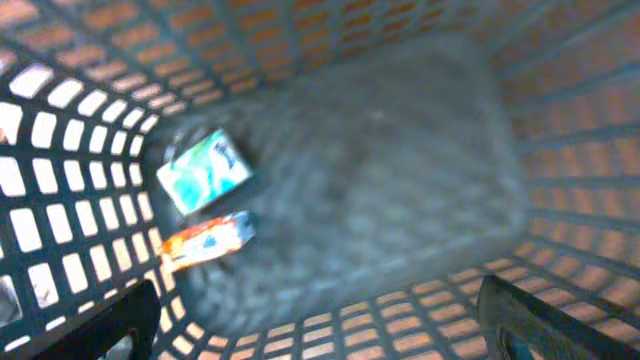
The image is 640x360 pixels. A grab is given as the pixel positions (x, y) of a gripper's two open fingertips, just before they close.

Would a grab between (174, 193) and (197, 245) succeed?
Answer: No

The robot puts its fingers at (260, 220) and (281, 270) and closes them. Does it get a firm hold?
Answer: No

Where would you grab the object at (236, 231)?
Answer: [[203, 212], [222, 263]]

